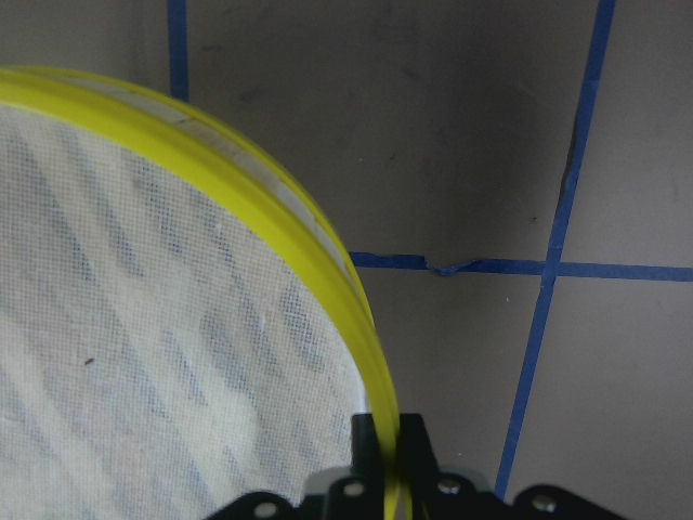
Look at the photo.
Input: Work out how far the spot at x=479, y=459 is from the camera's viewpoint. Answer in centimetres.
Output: 38.5 cm.
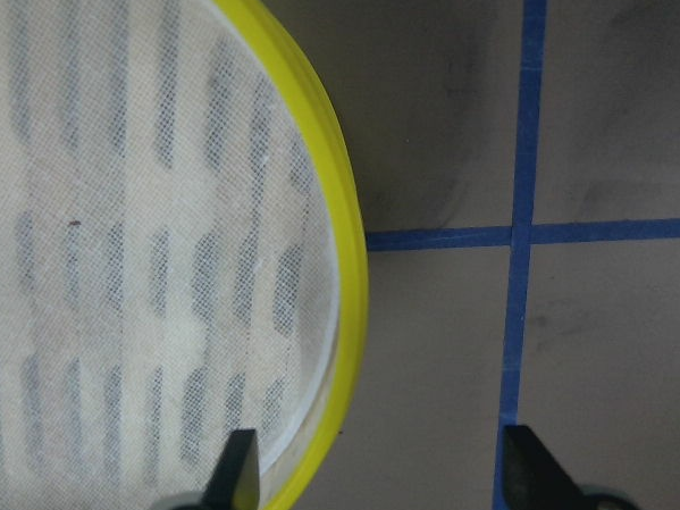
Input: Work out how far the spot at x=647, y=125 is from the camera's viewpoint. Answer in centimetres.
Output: 23.9 cm.
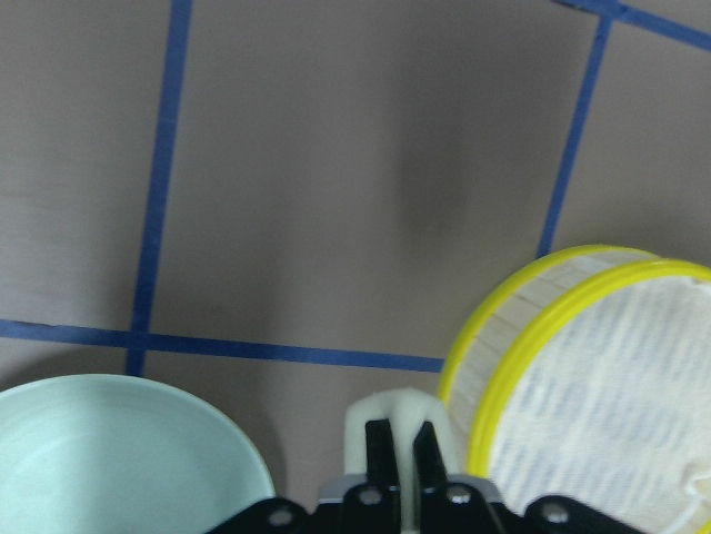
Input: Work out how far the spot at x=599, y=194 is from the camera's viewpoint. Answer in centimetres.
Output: 34.1 cm.
